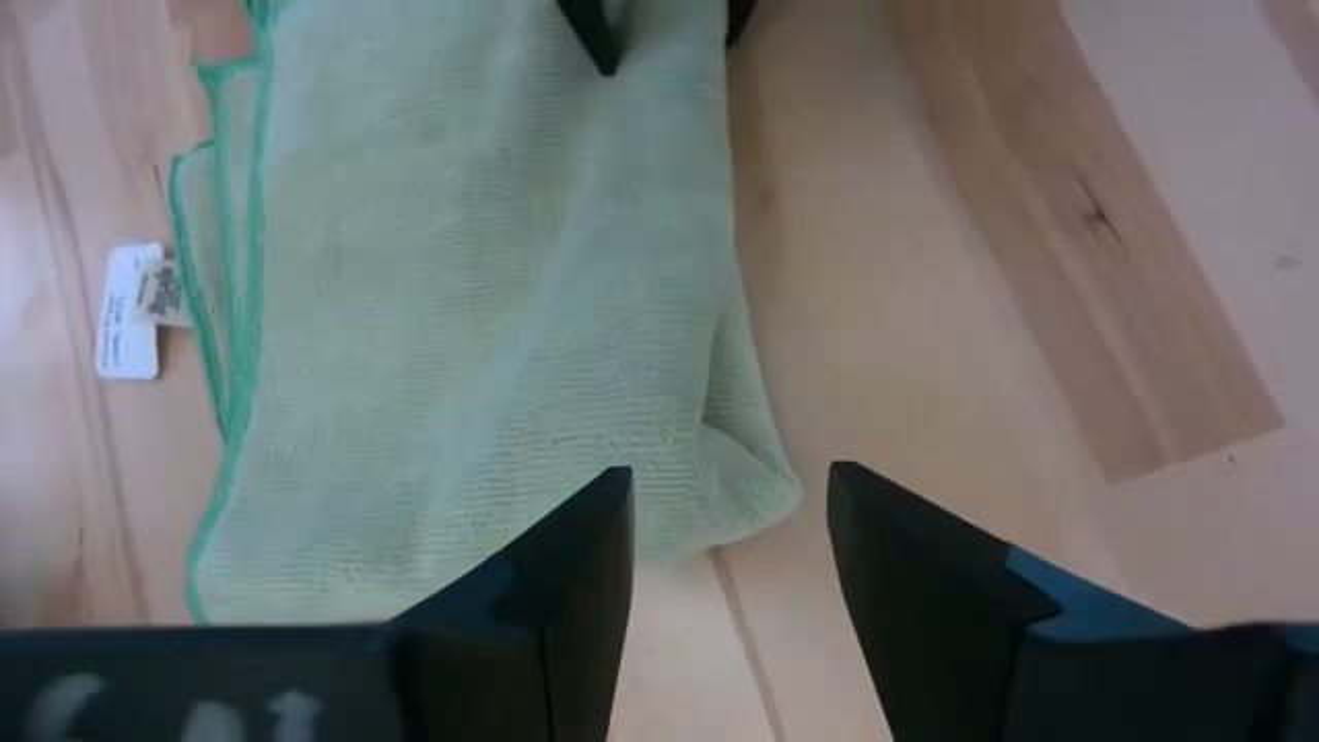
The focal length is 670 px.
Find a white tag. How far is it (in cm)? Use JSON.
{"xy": [126, 336], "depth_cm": 24.4}
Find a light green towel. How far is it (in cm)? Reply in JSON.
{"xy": [464, 285], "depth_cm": 19.5}
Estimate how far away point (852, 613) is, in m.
0.094
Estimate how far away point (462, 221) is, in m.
0.196
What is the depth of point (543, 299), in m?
0.180
